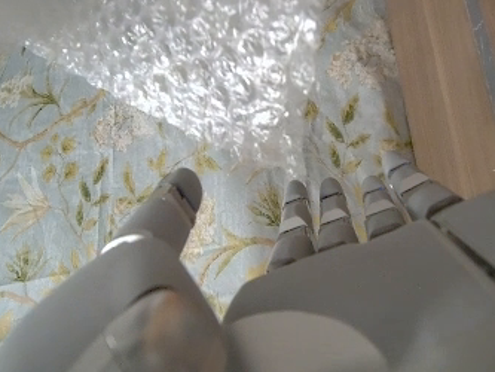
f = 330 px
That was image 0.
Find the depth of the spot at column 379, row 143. 46.1 cm
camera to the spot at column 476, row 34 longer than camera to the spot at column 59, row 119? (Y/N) N
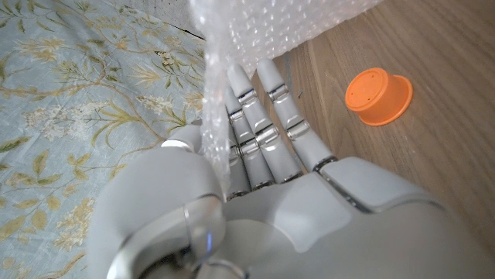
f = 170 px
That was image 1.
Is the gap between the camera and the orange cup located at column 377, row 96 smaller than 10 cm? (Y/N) N
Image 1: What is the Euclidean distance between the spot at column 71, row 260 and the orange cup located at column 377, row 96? 50.6 cm
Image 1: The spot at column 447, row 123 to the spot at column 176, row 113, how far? 57.9 cm
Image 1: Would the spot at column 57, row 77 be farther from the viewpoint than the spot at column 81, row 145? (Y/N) Y
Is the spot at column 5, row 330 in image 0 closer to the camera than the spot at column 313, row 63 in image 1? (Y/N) N
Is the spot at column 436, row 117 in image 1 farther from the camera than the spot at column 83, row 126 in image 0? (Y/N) N
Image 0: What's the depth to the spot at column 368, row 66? 49.2 cm
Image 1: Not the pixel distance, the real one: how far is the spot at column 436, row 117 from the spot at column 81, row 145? 59.9 cm
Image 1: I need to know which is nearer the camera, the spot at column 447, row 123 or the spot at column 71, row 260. the spot at column 447, row 123
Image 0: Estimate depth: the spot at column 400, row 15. 42.6 cm
